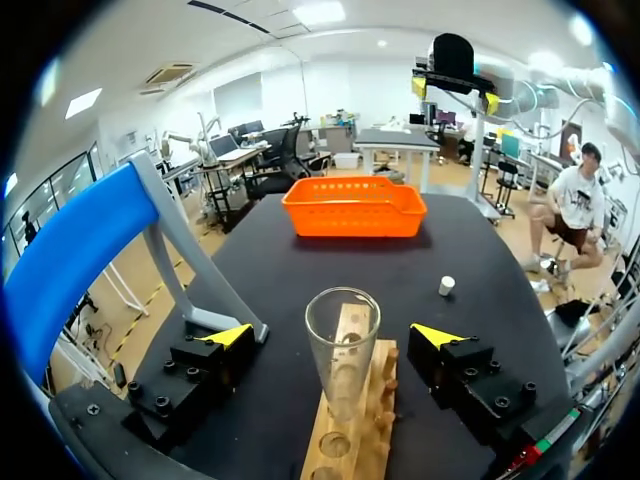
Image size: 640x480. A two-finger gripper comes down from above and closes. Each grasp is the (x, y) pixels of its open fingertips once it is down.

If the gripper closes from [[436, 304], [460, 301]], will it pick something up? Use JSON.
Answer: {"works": false, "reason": "misses"}

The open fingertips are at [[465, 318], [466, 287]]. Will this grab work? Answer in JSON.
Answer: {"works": false, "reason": "misses"}

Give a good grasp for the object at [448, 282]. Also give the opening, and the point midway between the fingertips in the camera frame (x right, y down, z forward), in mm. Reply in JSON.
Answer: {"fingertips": [[433, 285], [456, 295]], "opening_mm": 43, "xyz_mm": [183, 64, 301]}

